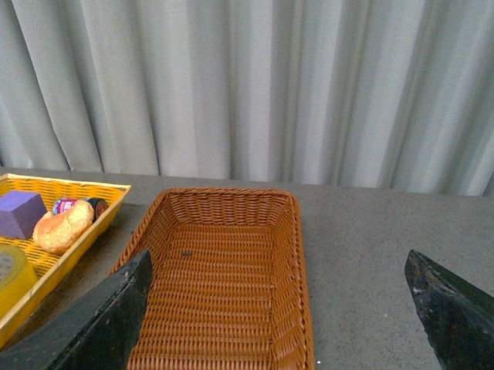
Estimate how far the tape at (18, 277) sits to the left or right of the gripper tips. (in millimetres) 294mm to the left
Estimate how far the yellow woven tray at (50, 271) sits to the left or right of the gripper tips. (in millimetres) 260mm to the left
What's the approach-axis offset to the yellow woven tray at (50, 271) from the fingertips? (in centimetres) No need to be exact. 21cm
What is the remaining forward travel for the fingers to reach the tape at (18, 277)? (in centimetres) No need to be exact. 20cm
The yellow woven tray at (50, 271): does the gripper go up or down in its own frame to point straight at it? down
